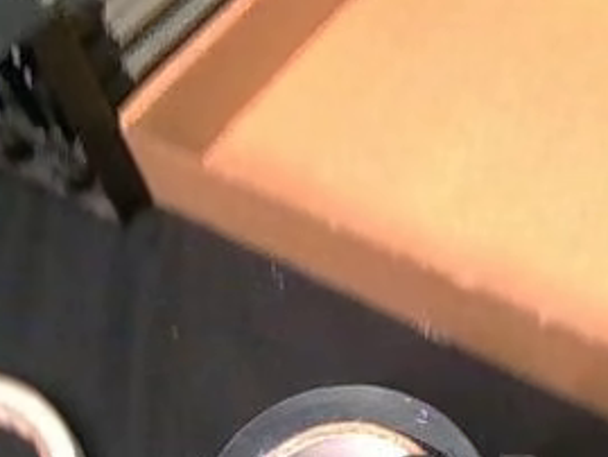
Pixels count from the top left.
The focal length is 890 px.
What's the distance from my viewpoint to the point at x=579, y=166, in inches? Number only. 11.8
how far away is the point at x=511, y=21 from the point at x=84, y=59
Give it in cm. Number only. 17.2
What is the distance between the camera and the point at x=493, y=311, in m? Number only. 0.239
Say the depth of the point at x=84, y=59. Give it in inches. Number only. 10.7
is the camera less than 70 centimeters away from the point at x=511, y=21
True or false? True.
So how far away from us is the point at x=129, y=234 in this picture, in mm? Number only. 319
